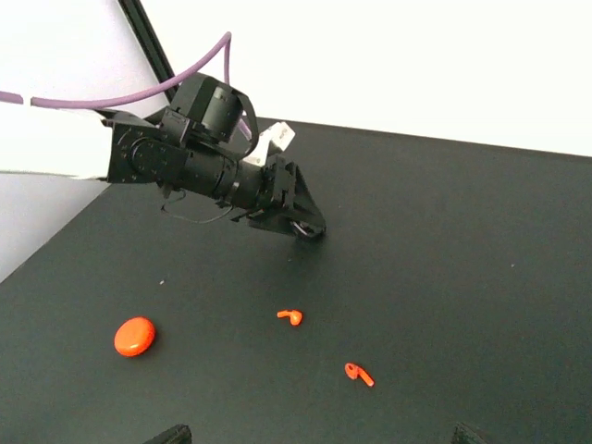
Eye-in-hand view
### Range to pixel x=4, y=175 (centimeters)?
About 68.7 cm.

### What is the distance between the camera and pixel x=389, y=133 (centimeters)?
About 70.7 cm.

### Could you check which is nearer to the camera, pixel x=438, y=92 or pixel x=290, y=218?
The closer one is pixel x=290, y=218.

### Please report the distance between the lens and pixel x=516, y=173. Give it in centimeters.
Its depth is about 56.7 cm.

